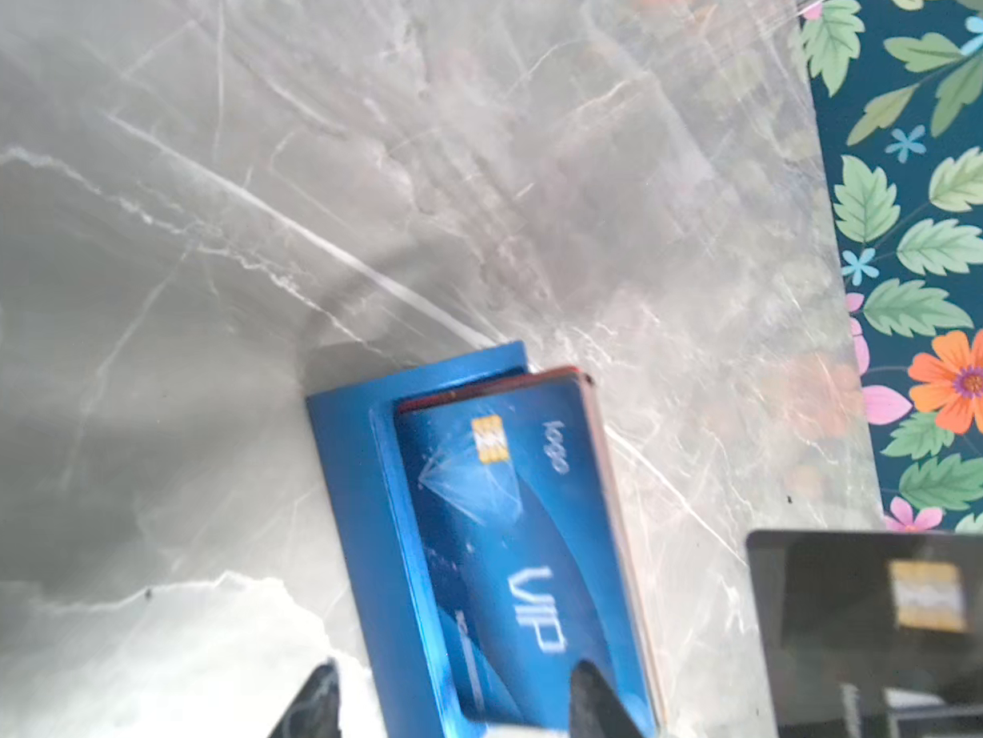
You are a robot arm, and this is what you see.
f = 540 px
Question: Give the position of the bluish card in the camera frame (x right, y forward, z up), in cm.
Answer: (0.8, 12.9, -1.5)

